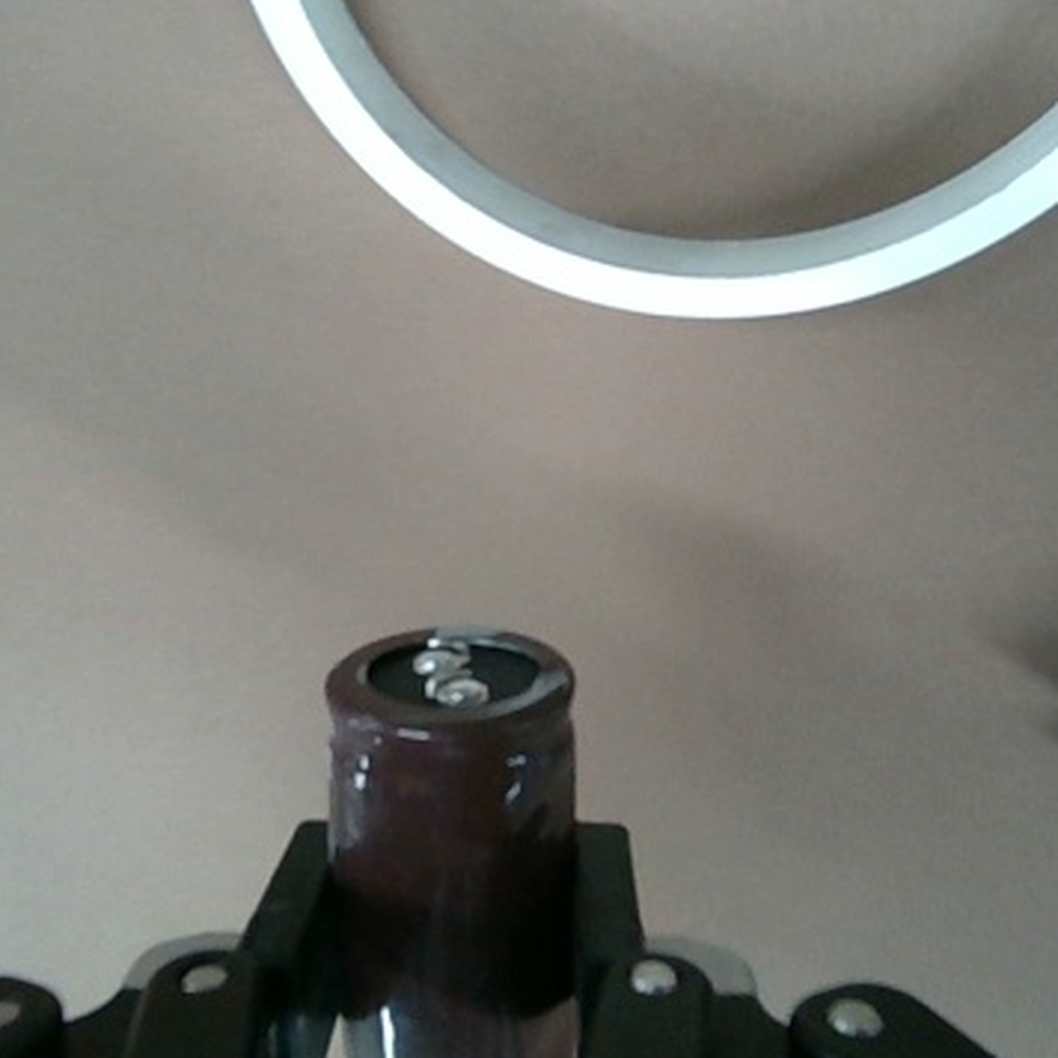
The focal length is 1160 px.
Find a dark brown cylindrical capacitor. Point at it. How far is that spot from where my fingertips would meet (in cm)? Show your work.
Where the fingertips would meet: pixel (457, 929), depth ~ 16.4 cm
Dark brown cylindrical capacitor: pixel (447, 884), depth ~ 13.1 cm
Forward = object depth - fingertip depth = 13.1 - 16.4 = -3.3 cm
Right of the fingertips ~ 0.1 cm
Down from the fingertips ~ -1.8 cm
Total distance = sqrt(forward**2 + right**2 + down**2) = sqrt((-3.3)**2 + 0.1**2 + (-1.8)**2) = 3.8 cm
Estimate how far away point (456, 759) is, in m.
0.128
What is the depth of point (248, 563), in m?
0.265
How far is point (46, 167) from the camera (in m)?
0.234
